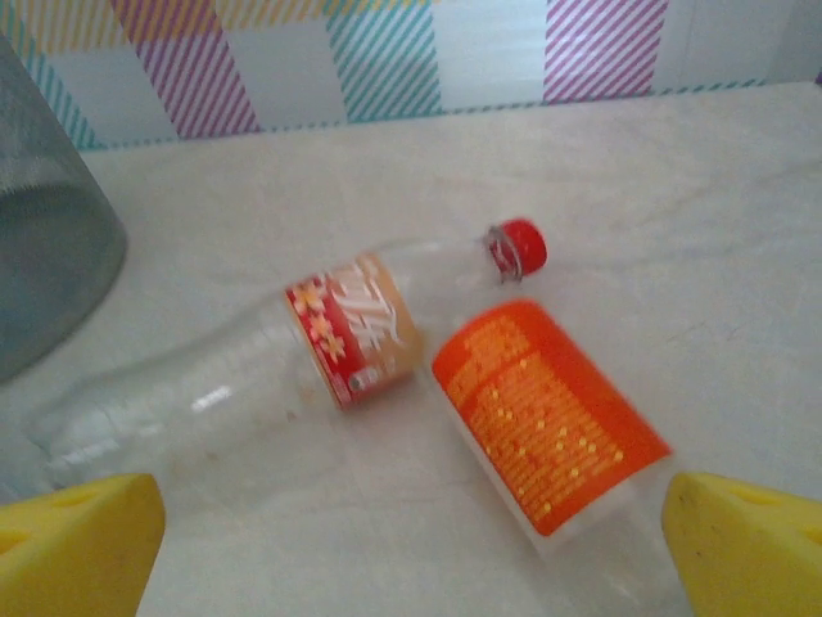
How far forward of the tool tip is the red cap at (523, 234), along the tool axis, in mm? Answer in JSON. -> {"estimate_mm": 176}
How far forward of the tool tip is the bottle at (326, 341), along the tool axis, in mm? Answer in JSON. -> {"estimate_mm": 115}
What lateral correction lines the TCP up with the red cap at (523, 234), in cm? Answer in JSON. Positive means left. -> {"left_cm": -5.7}
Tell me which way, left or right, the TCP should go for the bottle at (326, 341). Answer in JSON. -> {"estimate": "left"}
